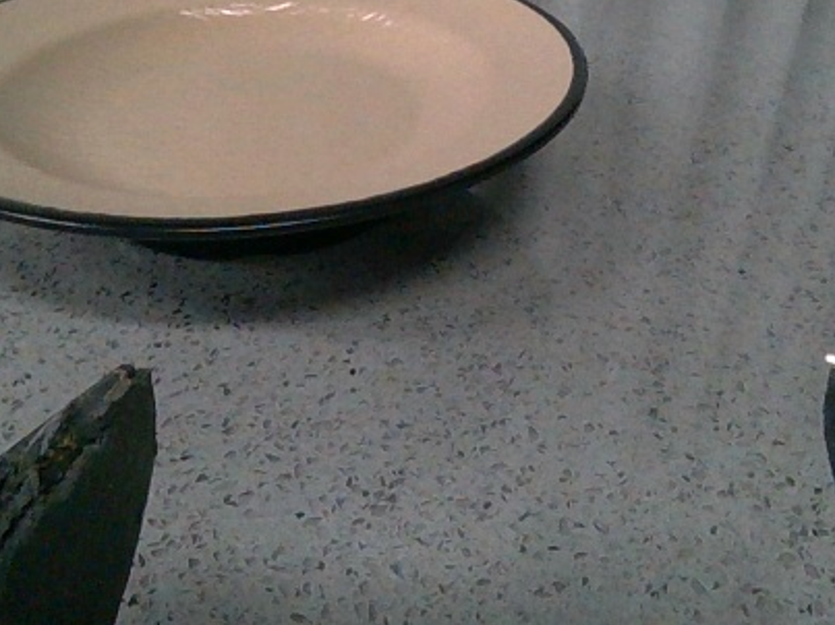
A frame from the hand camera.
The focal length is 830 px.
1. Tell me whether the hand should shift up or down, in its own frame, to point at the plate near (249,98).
In the gripper's own frame, the vertical direction toward the plate near (249,98) is down.
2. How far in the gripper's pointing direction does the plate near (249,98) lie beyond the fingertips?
For the fingertips to be even with the plate near (249,98), the arm must advance 21.0 cm.
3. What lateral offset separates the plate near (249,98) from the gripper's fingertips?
The sideways correction needed to align the end effector with the plate near (249,98) is 6.6 cm to the left.
